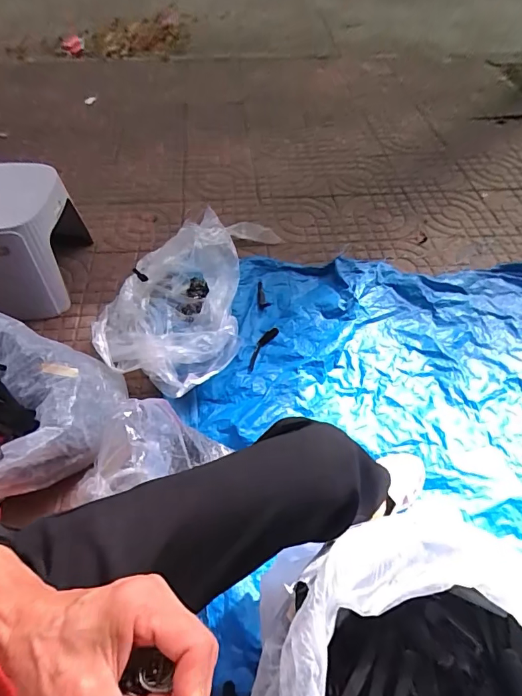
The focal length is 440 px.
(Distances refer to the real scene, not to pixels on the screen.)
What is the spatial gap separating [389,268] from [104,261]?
0.799 meters

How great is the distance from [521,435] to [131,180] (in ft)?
4.218

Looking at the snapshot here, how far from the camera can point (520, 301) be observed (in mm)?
1193

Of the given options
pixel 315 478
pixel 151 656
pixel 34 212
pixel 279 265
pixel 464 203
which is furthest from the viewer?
pixel 464 203

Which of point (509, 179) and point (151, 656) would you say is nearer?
point (151, 656)

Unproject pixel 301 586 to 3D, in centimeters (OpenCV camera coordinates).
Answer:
(3.6, 21.1, 38.5)

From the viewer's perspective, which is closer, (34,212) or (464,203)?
(34,212)

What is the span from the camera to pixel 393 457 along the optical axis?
0.869 metres

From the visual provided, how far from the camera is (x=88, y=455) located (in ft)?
2.525

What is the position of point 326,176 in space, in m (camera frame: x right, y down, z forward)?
(0.235, -0.615, 1.564)

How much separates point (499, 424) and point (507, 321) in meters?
0.343

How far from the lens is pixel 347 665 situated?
15.08 inches

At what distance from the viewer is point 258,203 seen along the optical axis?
4.937 feet

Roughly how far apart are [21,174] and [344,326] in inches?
32.89

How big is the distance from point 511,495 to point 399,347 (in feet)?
1.298

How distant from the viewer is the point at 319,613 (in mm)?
334

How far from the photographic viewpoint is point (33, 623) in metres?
0.224

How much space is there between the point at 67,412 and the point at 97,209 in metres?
0.893

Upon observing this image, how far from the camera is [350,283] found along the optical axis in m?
1.159

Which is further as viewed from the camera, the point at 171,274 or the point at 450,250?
the point at 450,250

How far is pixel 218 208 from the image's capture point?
1.437 metres

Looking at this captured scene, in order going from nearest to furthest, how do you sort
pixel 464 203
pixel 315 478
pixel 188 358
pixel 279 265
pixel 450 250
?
pixel 315 478, pixel 188 358, pixel 279 265, pixel 450 250, pixel 464 203

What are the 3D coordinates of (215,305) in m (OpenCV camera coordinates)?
(-0.105, -0.097, 1.004)
